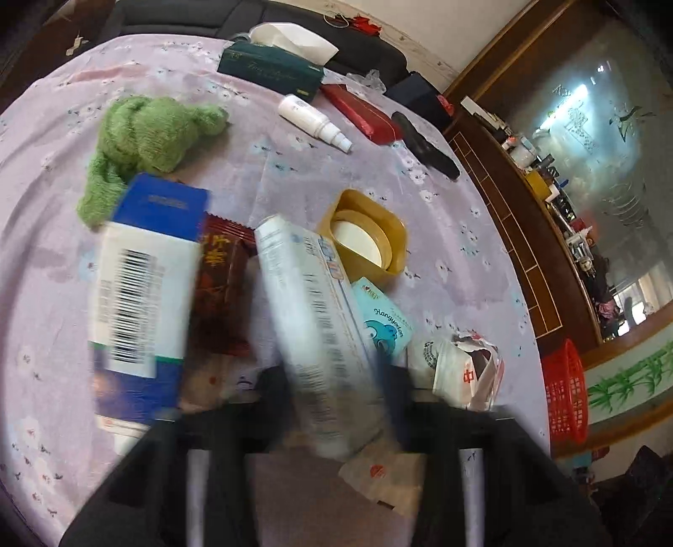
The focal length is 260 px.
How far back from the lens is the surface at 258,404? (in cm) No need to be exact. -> about 8 cm
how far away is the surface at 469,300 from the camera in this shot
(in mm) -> about 253 mm
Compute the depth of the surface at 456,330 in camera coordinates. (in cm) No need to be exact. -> about 22 cm
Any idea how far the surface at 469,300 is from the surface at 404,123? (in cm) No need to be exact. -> about 34 cm
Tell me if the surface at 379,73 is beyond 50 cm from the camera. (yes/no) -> yes
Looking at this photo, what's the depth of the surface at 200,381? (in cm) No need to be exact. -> about 11 cm
